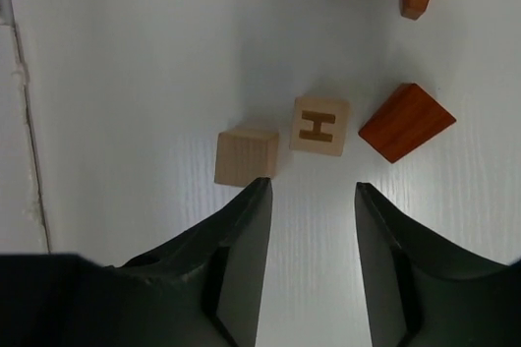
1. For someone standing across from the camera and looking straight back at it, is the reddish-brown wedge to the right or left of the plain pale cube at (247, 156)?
Left
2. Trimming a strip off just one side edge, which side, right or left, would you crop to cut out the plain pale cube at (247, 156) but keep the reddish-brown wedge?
Left
